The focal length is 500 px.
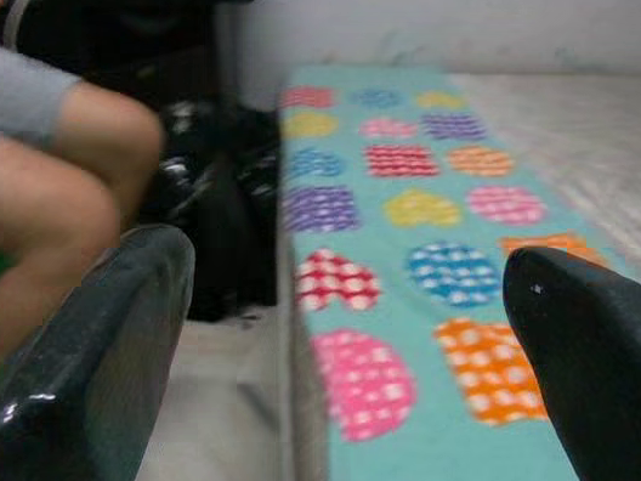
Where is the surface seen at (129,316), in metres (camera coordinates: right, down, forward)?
(-0.026, 0.010, 0.068)

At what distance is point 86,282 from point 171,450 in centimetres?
88.6

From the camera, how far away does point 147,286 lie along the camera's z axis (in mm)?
75

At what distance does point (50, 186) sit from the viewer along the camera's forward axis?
22.12 inches

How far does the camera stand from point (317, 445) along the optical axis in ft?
1.488

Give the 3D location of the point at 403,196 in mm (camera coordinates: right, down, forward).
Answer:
(135, -72, 804)

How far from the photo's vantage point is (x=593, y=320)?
0.074 m

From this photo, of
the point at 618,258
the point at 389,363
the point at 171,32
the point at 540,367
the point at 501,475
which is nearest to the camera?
the point at 540,367

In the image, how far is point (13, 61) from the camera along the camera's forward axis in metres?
0.701

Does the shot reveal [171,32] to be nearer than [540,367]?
No

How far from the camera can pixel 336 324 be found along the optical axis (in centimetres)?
55.9

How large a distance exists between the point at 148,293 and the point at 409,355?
1.578 ft

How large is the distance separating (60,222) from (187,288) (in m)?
0.534

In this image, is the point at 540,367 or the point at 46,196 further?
the point at 46,196

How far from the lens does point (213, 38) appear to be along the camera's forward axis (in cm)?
98.2

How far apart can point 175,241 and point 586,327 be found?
70 mm

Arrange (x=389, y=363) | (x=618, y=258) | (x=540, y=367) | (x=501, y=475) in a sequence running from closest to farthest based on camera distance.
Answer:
(x=540, y=367), (x=501, y=475), (x=389, y=363), (x=618, y=258)

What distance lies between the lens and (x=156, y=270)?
0.078 m

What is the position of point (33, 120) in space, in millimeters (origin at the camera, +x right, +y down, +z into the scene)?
(-406, -169, 691)

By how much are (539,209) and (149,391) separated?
80.5 cm

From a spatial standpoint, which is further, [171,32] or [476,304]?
[171,32]

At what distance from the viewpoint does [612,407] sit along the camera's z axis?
0.229 feet

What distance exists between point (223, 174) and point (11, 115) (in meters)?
0.365
